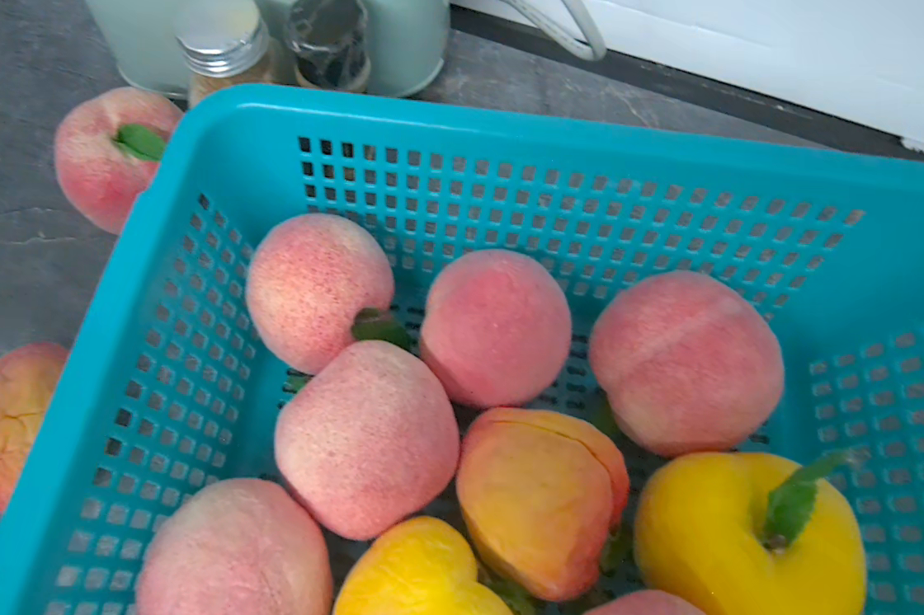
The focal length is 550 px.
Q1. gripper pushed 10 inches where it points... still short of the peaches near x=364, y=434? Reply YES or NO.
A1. NO

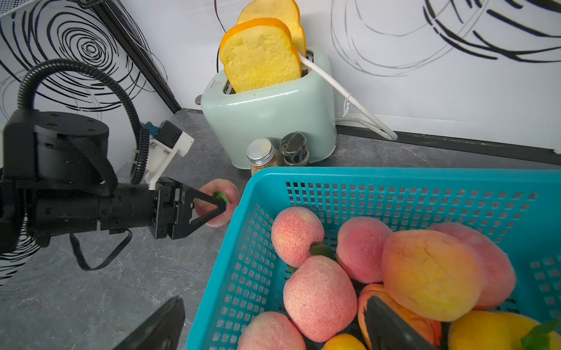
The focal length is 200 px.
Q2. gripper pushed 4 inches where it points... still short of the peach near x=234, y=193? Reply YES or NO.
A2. YES

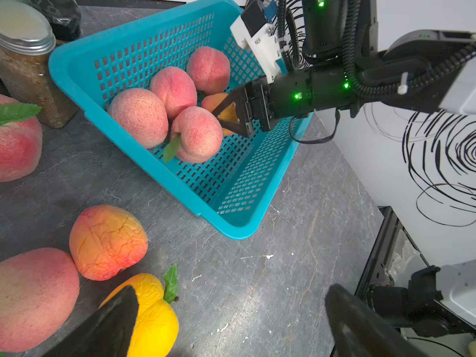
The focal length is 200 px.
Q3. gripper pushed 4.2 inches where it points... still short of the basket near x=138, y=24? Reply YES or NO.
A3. YES

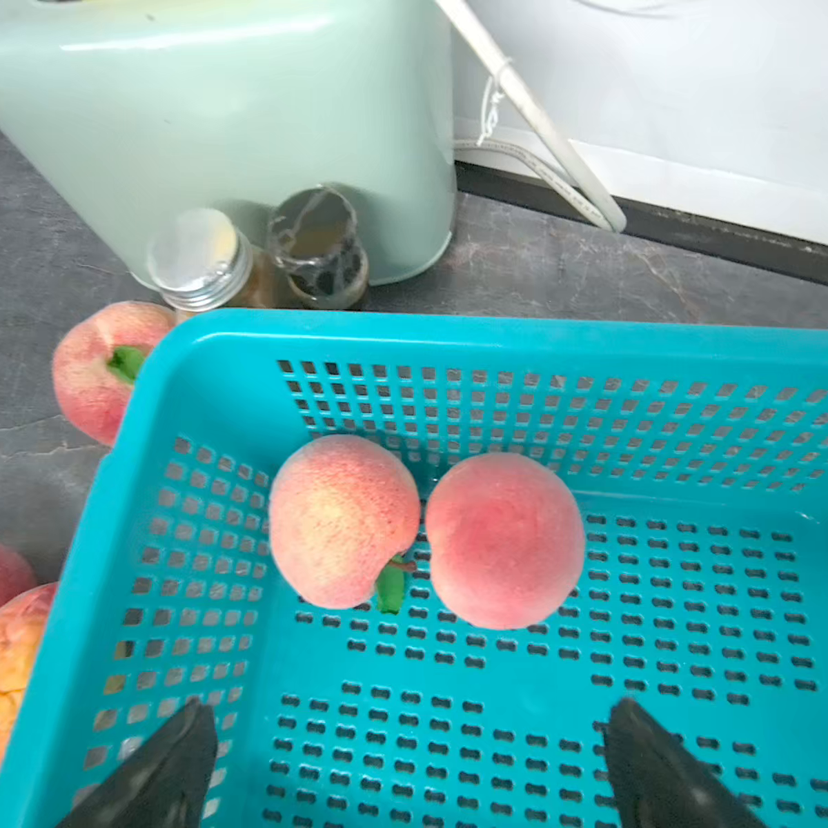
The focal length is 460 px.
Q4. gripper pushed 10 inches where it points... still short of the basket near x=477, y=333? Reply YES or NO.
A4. NO

